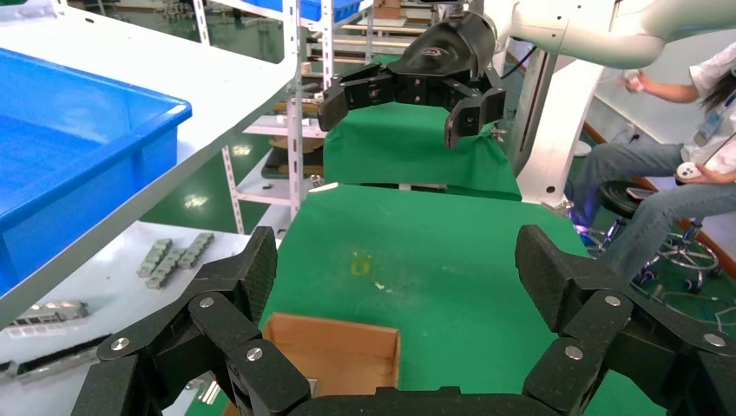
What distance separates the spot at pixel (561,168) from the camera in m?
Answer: ~1.85 meters.
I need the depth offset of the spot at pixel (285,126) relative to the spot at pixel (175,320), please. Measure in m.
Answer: ~1.42 meters.
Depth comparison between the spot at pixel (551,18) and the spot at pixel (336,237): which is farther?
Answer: The spot at pixel (336,237).
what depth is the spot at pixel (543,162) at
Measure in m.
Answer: ~1.85 meters.
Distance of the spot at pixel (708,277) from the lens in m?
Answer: ~2.04 meters.
